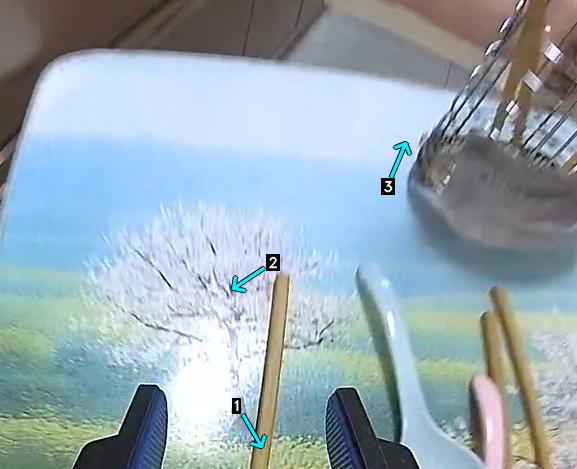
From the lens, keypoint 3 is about 33.4 centimeters away.
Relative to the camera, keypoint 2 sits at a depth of 24.6 centimeters.
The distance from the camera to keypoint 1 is 20.7 centimeters.
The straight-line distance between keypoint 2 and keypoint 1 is 7.9 centimeters.
